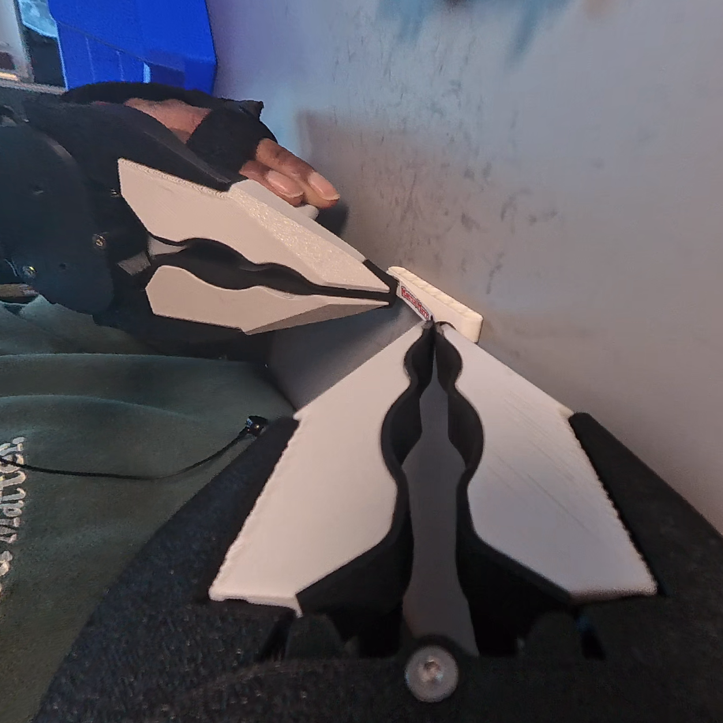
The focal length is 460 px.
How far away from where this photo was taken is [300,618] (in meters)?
0.062

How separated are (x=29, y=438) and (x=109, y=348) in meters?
0.122

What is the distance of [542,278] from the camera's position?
12.2cm

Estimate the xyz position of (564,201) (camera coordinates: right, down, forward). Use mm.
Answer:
(52, -40, 112)

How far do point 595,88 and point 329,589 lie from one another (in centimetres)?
11.6

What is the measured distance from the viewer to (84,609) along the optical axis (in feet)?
0.751

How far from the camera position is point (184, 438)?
0.295 m

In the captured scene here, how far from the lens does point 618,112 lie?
96 millimetres

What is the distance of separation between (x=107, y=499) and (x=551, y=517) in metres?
0.255

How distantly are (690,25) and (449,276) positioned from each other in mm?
91

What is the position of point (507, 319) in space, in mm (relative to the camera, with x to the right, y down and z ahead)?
(45, -13, 136)

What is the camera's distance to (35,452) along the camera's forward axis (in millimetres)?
278

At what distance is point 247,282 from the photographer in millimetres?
193

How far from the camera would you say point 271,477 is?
0.085 metres

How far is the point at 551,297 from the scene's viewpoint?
4.70 inches

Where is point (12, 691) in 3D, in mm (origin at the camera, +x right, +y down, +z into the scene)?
(-133, 130, 205)
